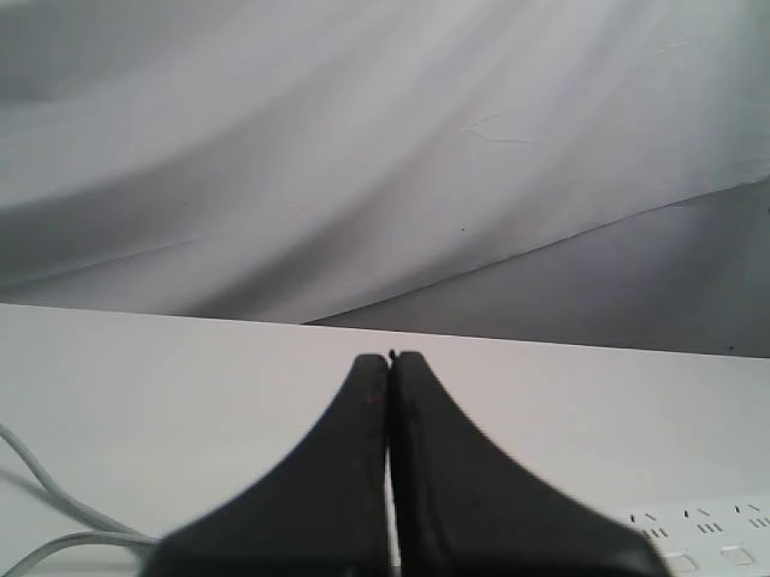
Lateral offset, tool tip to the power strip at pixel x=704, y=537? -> From here, 207 mm to the right.
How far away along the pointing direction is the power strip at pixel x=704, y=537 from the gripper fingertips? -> Looks like 200 mm.
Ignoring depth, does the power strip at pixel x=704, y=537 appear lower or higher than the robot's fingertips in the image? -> In the image, the power strip at pixel x=704, y=537 appears lower than the robot's fingertips.
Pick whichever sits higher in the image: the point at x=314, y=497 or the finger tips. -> The finger tips are higher in the image.
